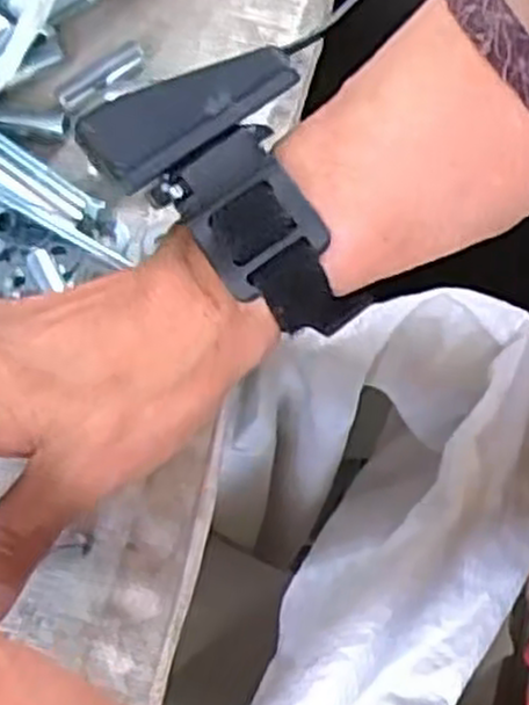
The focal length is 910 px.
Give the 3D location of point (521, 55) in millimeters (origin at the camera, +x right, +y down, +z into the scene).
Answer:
(76, -88, 267)

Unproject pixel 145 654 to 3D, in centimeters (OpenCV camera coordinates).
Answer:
(-4.6, 11.9, 35.7)

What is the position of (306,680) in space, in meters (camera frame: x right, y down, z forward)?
(0.018, 0.138, 0.375)

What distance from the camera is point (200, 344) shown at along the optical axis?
27.6cm

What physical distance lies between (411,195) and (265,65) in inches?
2.61

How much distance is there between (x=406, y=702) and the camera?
0.407 metres

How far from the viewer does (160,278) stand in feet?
0.936

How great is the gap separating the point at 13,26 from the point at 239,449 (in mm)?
222

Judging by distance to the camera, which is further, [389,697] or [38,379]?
[389,697]

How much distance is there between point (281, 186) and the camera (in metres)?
0.278

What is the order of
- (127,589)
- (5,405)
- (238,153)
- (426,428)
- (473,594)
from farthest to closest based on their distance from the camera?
1. (426,428)
2. (473,594)
3. (127,589)
4. (238,153)
5. (5,405)

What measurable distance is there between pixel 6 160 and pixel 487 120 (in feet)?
0.685

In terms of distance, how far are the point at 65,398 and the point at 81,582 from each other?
11.8 cm

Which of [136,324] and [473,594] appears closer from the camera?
[136,324]

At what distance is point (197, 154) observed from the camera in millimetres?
294

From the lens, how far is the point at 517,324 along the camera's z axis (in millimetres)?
389

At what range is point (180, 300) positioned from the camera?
11.02 inches

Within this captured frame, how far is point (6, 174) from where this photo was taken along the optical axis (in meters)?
0.389

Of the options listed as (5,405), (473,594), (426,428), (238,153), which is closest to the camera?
(5,405)

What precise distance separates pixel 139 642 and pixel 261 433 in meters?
0.147

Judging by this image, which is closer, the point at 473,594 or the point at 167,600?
the point at 167,600

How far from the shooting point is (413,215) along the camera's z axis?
0.921 feet
